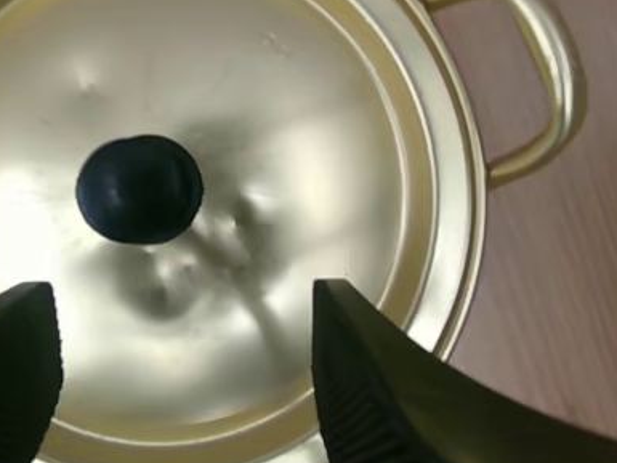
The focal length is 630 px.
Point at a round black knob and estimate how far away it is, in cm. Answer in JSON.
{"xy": [138, 183], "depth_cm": 13.5}
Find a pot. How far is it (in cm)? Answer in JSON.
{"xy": [161, 98], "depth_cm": 16.8}
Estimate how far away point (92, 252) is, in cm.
16.4
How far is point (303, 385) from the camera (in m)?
0.164
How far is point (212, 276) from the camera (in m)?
0.161
